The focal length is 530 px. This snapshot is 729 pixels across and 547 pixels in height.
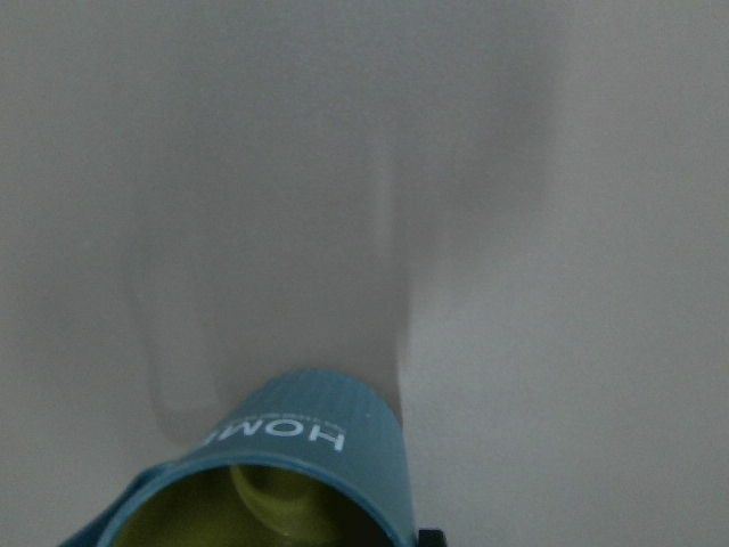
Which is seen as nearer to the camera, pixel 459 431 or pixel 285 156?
pixel 285 156

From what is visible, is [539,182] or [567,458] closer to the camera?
[539,182]

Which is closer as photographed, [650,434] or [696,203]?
[696,203]

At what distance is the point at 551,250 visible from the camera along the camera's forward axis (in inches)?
8.37

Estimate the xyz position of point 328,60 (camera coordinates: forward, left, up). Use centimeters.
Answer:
(19.7, 1.4, 7.9)

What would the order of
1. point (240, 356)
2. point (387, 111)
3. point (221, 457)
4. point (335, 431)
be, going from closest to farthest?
point (221, 457), point (335, 431), point (387, 111), point (240, 356)

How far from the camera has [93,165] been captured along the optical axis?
205 millimetres

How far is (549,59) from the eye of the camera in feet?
0.645

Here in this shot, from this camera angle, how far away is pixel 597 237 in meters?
0.212

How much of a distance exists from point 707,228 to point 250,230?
0.602 ft

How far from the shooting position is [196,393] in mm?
226

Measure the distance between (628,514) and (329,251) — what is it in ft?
0.594

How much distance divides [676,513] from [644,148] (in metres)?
0.165

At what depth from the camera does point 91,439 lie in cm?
23.1

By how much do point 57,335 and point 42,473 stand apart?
67 mm

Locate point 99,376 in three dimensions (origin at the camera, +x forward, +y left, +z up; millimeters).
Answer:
(224, 113, -45)

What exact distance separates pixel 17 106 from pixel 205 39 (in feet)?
0.253

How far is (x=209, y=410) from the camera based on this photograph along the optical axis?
0.228 metres

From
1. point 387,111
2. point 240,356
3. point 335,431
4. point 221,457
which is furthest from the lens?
point 240,356

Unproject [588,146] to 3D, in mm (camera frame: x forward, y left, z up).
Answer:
(204, -86, 49)

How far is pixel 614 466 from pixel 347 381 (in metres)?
0.127

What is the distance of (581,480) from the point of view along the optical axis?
0.235 metres

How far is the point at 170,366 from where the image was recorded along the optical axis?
22.3 centimetres
